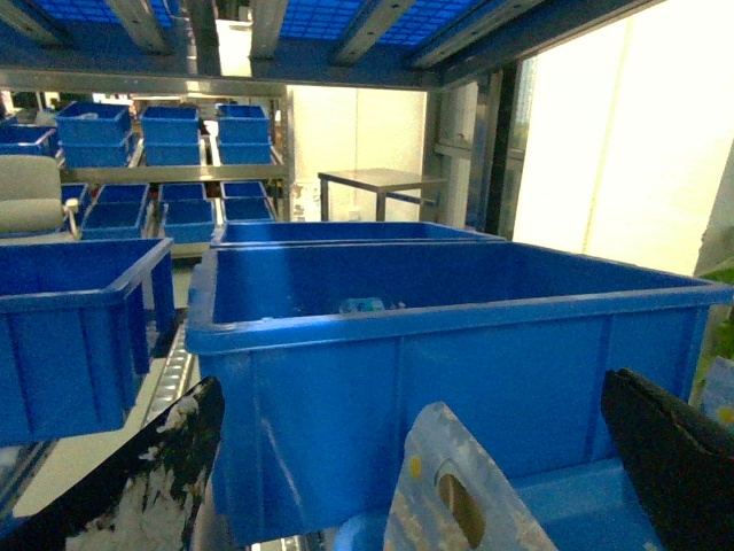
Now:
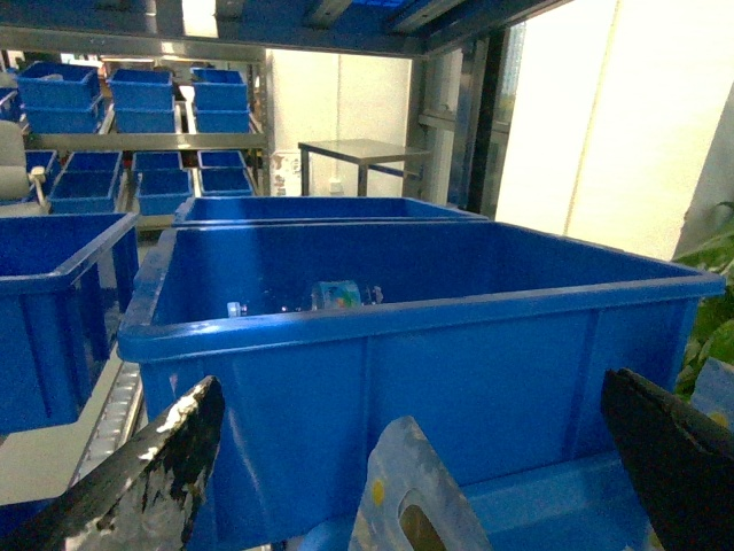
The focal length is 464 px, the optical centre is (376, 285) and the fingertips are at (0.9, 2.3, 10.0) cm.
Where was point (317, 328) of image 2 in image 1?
[356, 328]
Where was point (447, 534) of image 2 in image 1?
[479, 492]
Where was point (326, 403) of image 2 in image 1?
[362, 398]
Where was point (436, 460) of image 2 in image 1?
[467, 434]
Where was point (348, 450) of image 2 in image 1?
[381, 445]
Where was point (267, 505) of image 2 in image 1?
[304, 497]
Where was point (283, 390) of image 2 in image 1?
[324, 385]
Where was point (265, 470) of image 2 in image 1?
[305, 461]
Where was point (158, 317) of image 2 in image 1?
[217, 318]
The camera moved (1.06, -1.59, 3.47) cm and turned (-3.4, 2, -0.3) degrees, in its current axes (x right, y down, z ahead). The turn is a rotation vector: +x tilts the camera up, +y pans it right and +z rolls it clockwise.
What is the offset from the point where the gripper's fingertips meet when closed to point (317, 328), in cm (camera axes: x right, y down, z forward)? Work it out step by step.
In image 1: (356, 328)
Lens distortion: small
Corrected for the turn = (356, 328) rotated by (3.4, -2, 0.3) degrees = (340, 300)
Disparity in y = 300 - 328 = -28 px
Pixels from centre = 300 - 285 = 15 px
Depth = (focal length * move down - pixels from centre * move ahead) / disparity = (464 * (-1.59) - 15 * 3.47) / (-28) = (-737.76 - 52.05) / (-28) = -789.81 / (-28) = 28.2 cm
Right of the camera = (x - centre x) * depth / focal length = (317 - 376) * 28.2 / 464 = -3.6 cm
Down from the camera = (y - centre y) * depth / focal length = (328 - 285) * 28.2 / 464 = 2.6 cm
From the fingertips = (right, down, depth) - fingertips = (-3.6, 2.6, 28.2) - (0.9, 2.3, 10.0) = (-4.5, 0.3, 18.2) cm
If I closed now, would that point be between the fingertips? no
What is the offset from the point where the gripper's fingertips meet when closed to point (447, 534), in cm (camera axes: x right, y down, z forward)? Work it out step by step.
In image 1: (479, 492)
Lens distortion: small
Corrected for the turn = (479, 492) rotated by (3.4, -2, 0.3) degrees = (459, 459)
Disparity in y = 459 - 534 = -75 px
Pixels from centre = 459 - 285 = 174 px
Depth = (focal length * move down - pixels from centre * move ahead) / disparity = (464 * (-1.59) - 174 * 3.47) / (-75) = (-737.76 - 603.78) / (-75) = -1341.54 / (-75) = 17.9 cm
Right of the camera = (x - centre x) * depth / focal length = (447 - 376) * 17.9 / 464 = 2.7 cm
Down from the camera = (y - centre y) * depth / focal length = (534 - 285) * 17.9 / 464 = 9.6 cm
From the fingertips = (right, down, depth) - fingertips = (2.7, 9.6, 17.9) - (0.9, 2.3, 10.0) = (1.8, 7.3, 7.9) cm
If I closed now, would that point be between the fingertips? no
